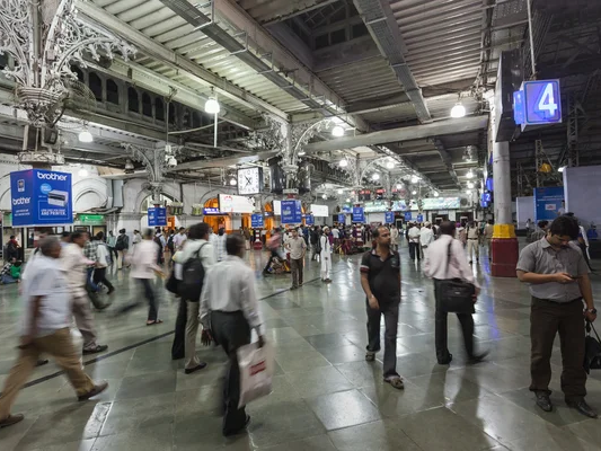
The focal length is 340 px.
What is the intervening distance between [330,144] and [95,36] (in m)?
8.68

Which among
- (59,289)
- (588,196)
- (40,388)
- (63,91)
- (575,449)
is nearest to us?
(575,449)

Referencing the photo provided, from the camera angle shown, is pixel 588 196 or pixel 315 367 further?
pixel 588 196

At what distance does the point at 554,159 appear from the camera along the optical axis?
2027cm

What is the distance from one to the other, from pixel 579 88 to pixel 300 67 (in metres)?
8.63

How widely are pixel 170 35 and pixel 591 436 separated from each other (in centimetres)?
812

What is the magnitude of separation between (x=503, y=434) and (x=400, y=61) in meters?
6.60

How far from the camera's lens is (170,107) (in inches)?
534

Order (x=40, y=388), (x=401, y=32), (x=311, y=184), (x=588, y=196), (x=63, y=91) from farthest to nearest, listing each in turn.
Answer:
(x=311, y=184) → (x=588, y=196) → (x=401, y=32) → (x=63, y=91) → (x=40, y=388)

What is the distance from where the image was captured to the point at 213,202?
73.0 ft

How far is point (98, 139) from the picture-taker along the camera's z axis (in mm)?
12916

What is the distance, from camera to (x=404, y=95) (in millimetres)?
10367

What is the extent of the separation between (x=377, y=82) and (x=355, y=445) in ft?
29.7

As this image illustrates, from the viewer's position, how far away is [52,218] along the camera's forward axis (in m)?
4.64

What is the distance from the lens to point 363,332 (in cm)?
481

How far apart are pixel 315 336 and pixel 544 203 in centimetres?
1241

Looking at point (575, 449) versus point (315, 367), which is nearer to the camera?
point (575, 449)

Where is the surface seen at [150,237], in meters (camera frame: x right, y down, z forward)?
(-2.42, 0.19, 5.42)

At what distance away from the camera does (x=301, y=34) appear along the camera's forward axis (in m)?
8.12

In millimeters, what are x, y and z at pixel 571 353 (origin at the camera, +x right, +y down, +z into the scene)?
(2155, 1021, 2751)

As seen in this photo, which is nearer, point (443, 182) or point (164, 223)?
point (164, 223)

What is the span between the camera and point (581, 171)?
1236cm

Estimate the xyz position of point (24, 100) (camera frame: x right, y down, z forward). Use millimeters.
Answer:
(-3943, -1776, 4769)
